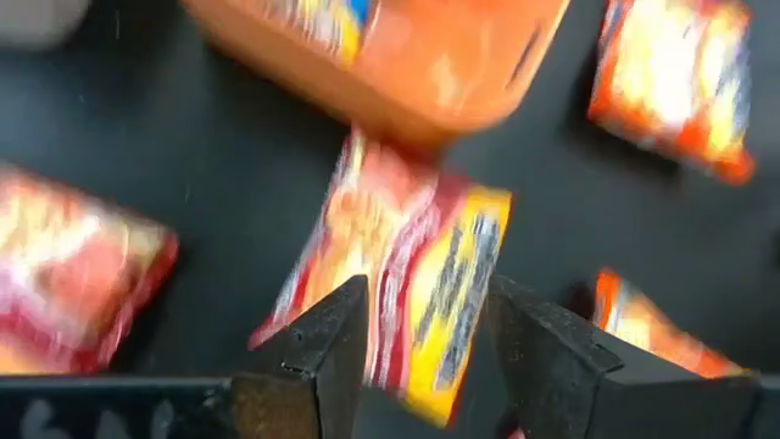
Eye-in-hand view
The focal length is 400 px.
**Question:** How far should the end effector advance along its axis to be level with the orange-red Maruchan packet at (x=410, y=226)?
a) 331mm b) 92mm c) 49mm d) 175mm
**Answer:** b)

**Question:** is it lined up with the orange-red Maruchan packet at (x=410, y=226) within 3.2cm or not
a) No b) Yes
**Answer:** b)

